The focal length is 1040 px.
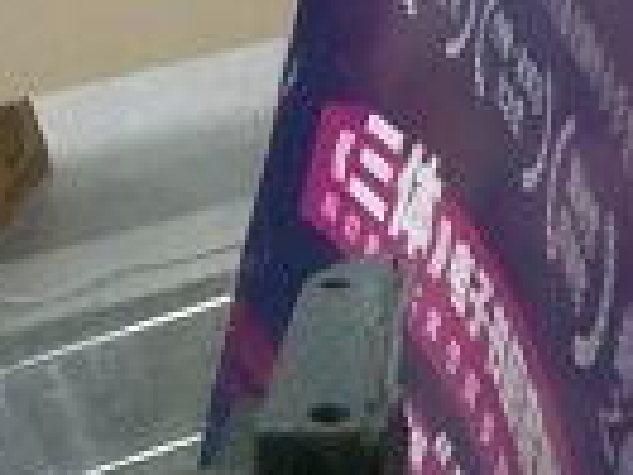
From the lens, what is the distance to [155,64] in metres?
1.503

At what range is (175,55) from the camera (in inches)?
59.16

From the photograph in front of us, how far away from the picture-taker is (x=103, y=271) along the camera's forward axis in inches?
67.74

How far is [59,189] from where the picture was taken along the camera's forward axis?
1.958 meters

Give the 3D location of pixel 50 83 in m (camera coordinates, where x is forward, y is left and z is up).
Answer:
(1.488, 0.359, 0.209)

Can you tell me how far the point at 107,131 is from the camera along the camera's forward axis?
2.118 metres

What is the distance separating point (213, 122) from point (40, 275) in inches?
20.10

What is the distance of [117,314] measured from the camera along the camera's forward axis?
5.321 ft

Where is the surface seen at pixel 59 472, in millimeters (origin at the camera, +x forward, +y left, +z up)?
(269, 63, -59)

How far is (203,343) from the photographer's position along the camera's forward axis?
26.4cm

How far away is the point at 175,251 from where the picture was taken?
172.9 cm

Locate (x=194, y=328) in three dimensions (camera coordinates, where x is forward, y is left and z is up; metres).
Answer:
(0.261, 0.029, -0.023)

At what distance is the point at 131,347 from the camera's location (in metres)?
0.259
